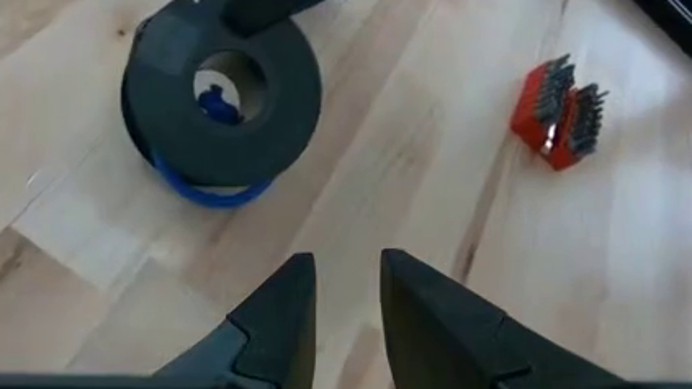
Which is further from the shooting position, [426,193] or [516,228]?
[516,228]

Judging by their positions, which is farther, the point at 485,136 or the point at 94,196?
the point at 485,136

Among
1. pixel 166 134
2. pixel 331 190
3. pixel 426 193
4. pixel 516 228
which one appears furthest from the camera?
pixel 516 228

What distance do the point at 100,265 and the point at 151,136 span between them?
5.1 cm

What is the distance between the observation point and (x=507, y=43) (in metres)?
0.389

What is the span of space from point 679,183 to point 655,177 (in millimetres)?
36

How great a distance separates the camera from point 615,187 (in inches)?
15.59

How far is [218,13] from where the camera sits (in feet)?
0.618

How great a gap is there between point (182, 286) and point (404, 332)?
0.426ft

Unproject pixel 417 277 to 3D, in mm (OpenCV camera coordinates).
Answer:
(12, 14, 91)

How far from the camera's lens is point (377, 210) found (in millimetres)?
261

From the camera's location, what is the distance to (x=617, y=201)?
38.9cm

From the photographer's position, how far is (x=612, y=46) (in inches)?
19.20

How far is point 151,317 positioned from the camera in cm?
18.6

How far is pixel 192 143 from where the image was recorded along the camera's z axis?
17.8 cm

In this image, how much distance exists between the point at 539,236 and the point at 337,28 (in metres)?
0.169

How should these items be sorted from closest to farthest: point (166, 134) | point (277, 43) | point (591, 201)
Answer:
1. point (166, 134)
2. point (277, 43)
3. point (591, 201)

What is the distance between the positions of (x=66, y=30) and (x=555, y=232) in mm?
288

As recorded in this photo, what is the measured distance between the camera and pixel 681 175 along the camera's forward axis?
46.2cm

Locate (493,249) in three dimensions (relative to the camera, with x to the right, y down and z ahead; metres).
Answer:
(0.079, 0.030, 0.297)

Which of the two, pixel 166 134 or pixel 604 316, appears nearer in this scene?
pixel 166 134

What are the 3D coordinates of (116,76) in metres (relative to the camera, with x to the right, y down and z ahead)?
(-0.096, -0.050, 0.212)

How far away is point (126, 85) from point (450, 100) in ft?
0.681
